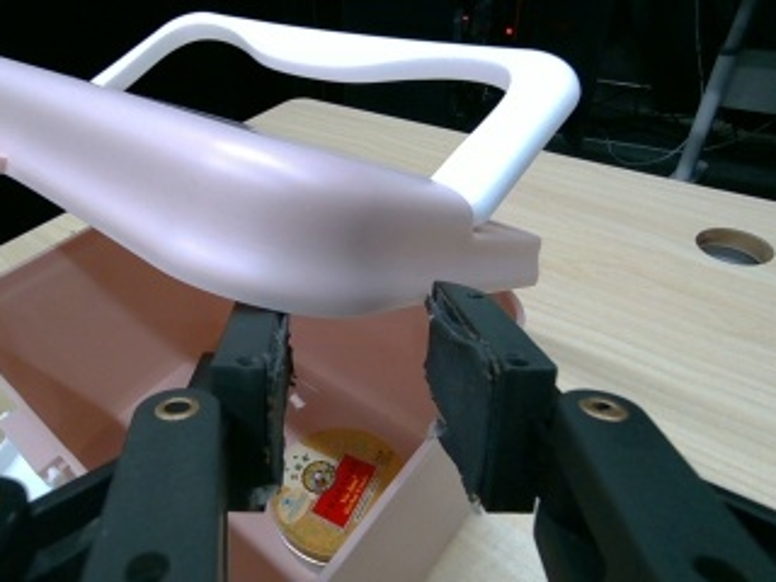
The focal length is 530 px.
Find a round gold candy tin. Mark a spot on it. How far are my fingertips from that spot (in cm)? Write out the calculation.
Where the fingertips would meet: at (356, 321), depth ≈ 11.2 cm
Round gold candy tin: at (343, 466), depth ≈ 27.0 cm
Ahead = object depth - fingertip depth = 27.0 - 11.2 = 15.8 cm
Right of the fingertips ≈ 0.6 cm
Down from the fingertips ≈ 8.4 cm
Straight-line distance = √(ahead² + right² + down²) = √(15.8² + 0.6² + 8.4²) = 17.9 cm
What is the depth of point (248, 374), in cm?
7.0
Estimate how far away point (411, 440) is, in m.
0.299
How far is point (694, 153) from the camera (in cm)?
148.6
